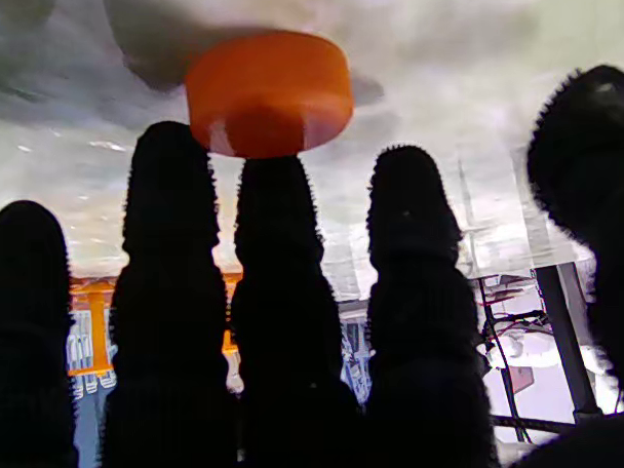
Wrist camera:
The distance from the camera to the orange cap seen at (269,91) is 9.9cm.
The camera is separated from the surface at (123,101) by 11.7cm.
The surface at (251,44) has a depth from the camera of 10.0cm.
Measured in 3D, the distance from the orange cap seen at (269,91) to the surface at (251,44) is 1.0cm.
